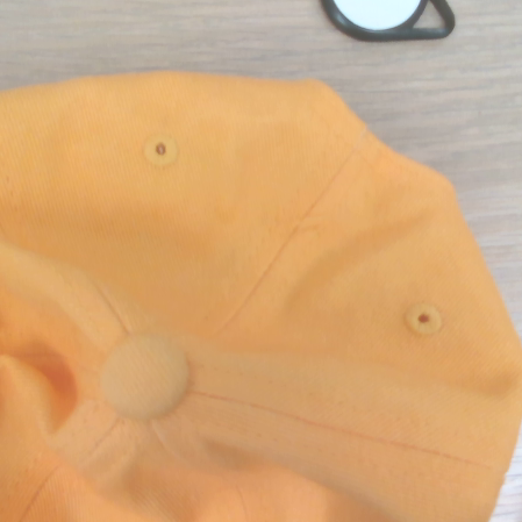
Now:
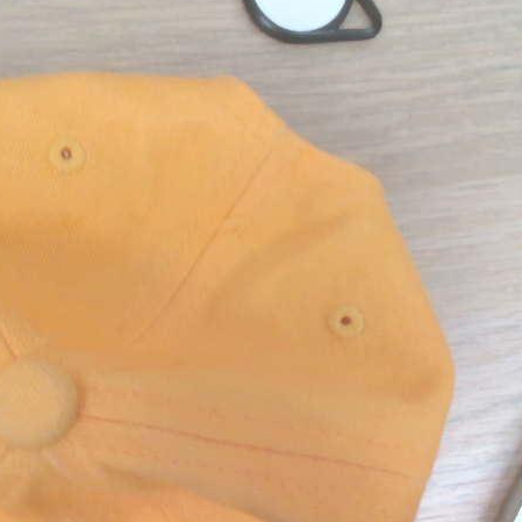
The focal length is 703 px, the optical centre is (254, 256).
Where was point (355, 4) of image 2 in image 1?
[429, 4]
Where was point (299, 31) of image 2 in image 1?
[374, 30]
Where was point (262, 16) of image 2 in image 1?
[338, 14]
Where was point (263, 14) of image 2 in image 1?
[340, 12]
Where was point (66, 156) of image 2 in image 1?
[161, 151]
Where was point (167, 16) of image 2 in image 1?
[247, 13]
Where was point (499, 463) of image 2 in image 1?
out of view
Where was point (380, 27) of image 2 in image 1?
[453, 27]
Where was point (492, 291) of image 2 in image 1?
out of view
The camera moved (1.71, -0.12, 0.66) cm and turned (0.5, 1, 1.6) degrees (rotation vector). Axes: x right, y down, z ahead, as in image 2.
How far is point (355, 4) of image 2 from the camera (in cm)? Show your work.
In image 1: (429, 4)
Lens distortion: small
Corrected for the turn = (429, 4) rotated by (-0.5, -1, -1.6) degrees = (409, 7)
Shift in x = 409 − 355 = 54 px
Pixels from centre = 409 − 254 = 155 px
Depth = (focal length × move right − pixels from centre × move ahead) / shift = (703 × 1.71 − 155 × 0.66) / 54 = (1202.13 − 102.3) / 54 = 1099.83 / 54 = 20.4 cm
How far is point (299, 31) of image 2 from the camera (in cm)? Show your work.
In image 1: (374, 30)
Lens distortion: small
Corrected for the turn = (374, 30) rotated by (-0.5, -1, -1.6) degrees = (355, 34)
Shift in x = 355 − 299 = 56 px
Pixels from centre = 355 − 254 = 101 px
Depth = (focal length × move right − pixels from centre × move ahead) / shift = (703 × 1.71 − 101 × 0.66) / 56 = (1202.13 − 66.66) / 56 = 1135.47 / 56 = 20.3 cm
